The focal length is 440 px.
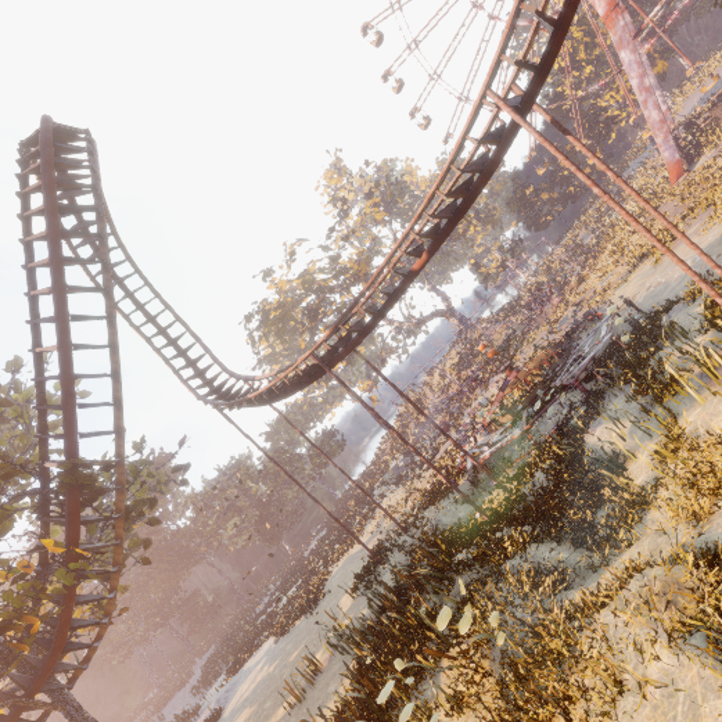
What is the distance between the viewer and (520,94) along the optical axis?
1255 centimetres

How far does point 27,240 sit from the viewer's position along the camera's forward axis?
47.8 ft

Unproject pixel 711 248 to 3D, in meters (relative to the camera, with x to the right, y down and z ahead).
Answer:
(16.40, -5.18, 19.89)

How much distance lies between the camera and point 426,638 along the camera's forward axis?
38.6 ft

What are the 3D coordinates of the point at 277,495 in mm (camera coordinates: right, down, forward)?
(-11301, 18901, 61555)

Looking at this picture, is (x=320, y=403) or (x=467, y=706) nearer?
(x=467, y=706)

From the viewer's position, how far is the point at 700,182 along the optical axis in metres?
32.8

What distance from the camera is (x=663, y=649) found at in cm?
539

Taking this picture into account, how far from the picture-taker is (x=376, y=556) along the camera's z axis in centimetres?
2181

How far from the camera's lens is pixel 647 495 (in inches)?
406

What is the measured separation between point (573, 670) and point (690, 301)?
16502 mm

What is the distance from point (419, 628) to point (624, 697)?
24.8 ft

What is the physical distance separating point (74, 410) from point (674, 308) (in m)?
22.6

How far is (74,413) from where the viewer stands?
45.1ft

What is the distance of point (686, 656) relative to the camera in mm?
4856

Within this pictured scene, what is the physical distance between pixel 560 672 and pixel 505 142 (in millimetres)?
12400

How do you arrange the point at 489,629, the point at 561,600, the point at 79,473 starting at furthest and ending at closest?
the point at 79,473, the point at 489,629, the point at 561,600

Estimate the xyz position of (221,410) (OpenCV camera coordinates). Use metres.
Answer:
(-7.03, 2.64, 23.07)

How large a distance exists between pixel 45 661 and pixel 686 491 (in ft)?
62.8

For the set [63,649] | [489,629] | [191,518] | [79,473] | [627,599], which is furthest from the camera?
[191,518]

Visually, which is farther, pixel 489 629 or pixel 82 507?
pixel 82 507

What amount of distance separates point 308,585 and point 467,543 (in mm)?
26242

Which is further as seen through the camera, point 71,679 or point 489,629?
point 71,679
